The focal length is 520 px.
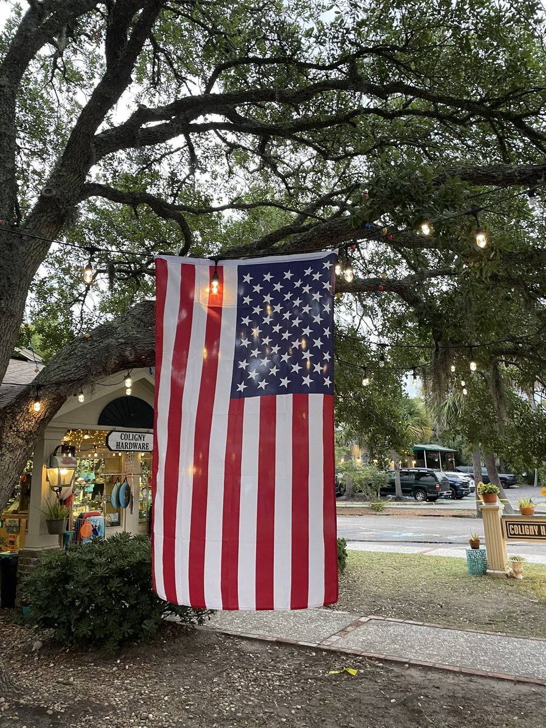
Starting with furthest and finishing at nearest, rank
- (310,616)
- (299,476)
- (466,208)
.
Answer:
1. (310,616)
2. (466,208)
3. (299,476)

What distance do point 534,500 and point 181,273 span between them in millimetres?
28370

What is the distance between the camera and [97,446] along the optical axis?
1038 centimetres

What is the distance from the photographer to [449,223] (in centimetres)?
381

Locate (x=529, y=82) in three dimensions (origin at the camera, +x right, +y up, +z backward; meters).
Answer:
(3.12, 3.43, -6.32)

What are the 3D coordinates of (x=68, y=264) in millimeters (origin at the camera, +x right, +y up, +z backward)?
(-4151, 2011, -10531)

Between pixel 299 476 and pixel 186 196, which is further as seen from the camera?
pixel 186 196

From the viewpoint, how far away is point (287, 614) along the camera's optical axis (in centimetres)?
775

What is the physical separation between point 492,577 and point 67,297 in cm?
996

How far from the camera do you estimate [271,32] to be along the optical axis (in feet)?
24.1

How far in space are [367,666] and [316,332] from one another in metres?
4.01

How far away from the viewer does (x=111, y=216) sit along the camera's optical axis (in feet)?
33.7

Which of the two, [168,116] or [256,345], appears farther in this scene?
[168,116]

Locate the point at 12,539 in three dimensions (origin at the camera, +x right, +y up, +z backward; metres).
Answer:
(-4.82, -3.24, -9.61)

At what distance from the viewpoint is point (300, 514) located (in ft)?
11.4

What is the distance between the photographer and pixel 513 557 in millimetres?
11227

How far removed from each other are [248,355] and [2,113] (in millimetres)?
4252

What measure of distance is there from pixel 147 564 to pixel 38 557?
317cm

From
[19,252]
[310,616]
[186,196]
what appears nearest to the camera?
[19,252]

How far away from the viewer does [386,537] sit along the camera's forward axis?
16266 millimetres

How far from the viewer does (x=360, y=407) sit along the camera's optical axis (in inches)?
410

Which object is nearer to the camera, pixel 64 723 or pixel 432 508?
pixel 64 723

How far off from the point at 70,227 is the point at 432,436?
36295 millimetres
